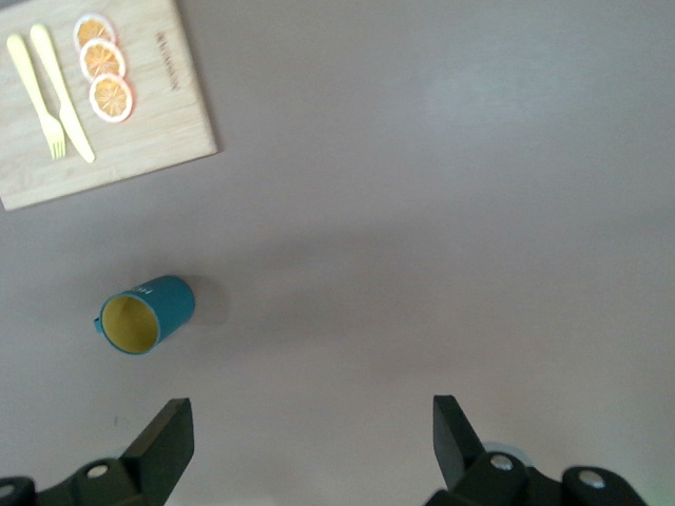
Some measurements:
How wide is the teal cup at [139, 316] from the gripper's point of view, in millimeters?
About 74 mm across.

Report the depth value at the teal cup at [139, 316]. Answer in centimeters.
About 57.1 cm from the camera.

